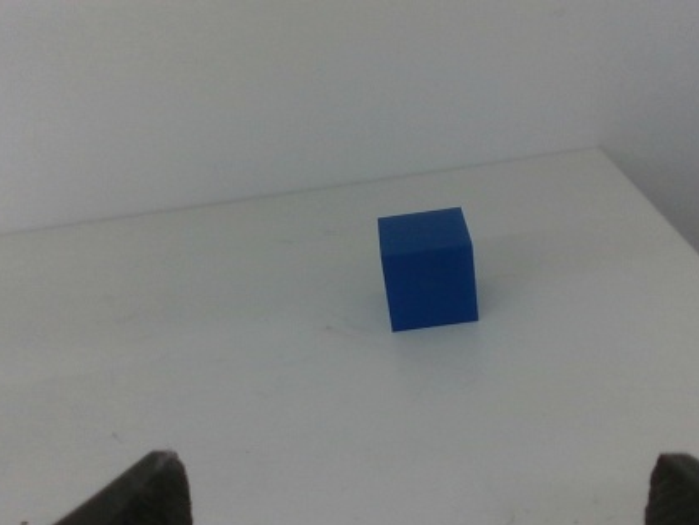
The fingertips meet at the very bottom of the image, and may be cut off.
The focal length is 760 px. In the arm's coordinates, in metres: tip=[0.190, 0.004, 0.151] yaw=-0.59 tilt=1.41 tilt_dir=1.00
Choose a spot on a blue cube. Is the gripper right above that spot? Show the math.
Blue cube: at (425, 243)
Where the gripper would land: below the picture
Error right in the picture ≈ 0.005 m
Error up in the picture ≈ 0.290 m
Picture right, in the arm's axes = (cos(yaw), sin(yaw)) = (cos(-0.59), sin(-0.59)) = (0.831, -0.556)
Picture up, in the arm's axes = (-sin(yaw), cos(yaw)) = (0.556, 0.831)
Move = error right · picture right + error up · picture up = 0.005 · (0.831, -0.556) + 0.290 · (0.556, 0.831) = (0.165, 0.238) m
Goal = tip + move = (0.190, 0.004) + (0.165, 0.238) = (0.355, 0.242) m
Distance to move = √(0.165² + 0.238²) = 0.290 m
Lined up (within 0.02 m)? 0.290 ≥ 0.02, so no
